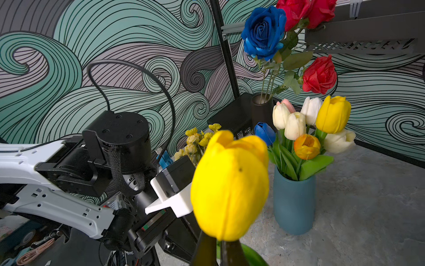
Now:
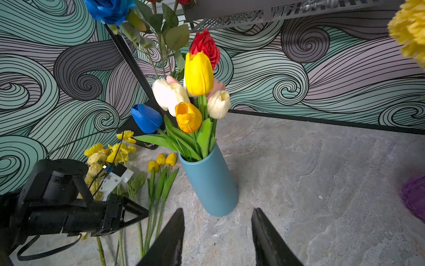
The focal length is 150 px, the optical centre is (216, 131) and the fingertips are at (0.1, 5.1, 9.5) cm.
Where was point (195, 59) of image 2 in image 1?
[337, 105]
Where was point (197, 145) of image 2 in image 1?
[299, 168]
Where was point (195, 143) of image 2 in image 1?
[299, 165]
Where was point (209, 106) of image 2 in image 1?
[327, 140]
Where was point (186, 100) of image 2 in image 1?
[304, 129]
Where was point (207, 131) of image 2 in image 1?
[322, 163]
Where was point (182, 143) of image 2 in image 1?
[284, 161]
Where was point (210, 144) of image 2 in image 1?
[315, 173]
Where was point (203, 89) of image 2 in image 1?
[335, 130]
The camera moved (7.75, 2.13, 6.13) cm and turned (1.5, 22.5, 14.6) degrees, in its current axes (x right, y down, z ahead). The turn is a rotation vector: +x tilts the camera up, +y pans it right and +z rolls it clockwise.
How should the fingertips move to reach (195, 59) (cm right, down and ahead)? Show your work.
Same point in image 1: (337, 105)
Lens distortion: small
Corrected for the turn = (337, 105) rotated by (-1.5, -22.5, -14.6) degrees = (253, 96)
Parallax in x = 253 - 195 = 58 px
Pixels from centre = 253 - 216 = 37 px
Depth = (focal length * move right - pixels from centre * move ahead) / parallax = (150 * 7.75 - 37 * 6.13) / 58 = (1162.5 - 226.81) / 58 = 935.69 / 58 = 16.1 cm
Right of the camera ≈ -2.3 cm
Down from the camera ≈ -7.2 cm
Offset = (right, down, depth) - fingertips = (-2.3, -7.2, 16.1) - (0.1, 5.1, 9.5) = (-2.4, -12.3, 6.6) cm
Between the fingers? no
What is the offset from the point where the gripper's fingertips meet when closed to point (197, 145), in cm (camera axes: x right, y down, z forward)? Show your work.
Same point in image 1: (299, 168)
Lens distortion: small
Corrected for the turn = (299, 168) rotated by (-1.5, -22.5, -14.6) degrees = (240, 155)
Parallax in x = 240 - 197 = 43 px
Pixels from centre = 240 - 216 = 24 px
Depth = (focal length * move right - pixels from centre * move ahead) / parallax = (150 * 7.75 - 24 * 6.13) / 43 = (1162.5 - 147.12) / 43 = 1015.38 / 43 = 23.6 cm
Right of the camera = (x - centre x) * depth / focal length = (197 - 216) * 23.6 / 150 = -3.0 cm
Down from the camera = (y - centre y) * depth / focal length = (145 - 131) * 23.6 / 150 = 2.2 cm
Offset = (right, down, depth) - fingertips = (-3.0, 2.2, 23.6) - (0.1, 5.1, 9.5) = (-3.1, -2.9, 14.1) cm
Between the fingers? no
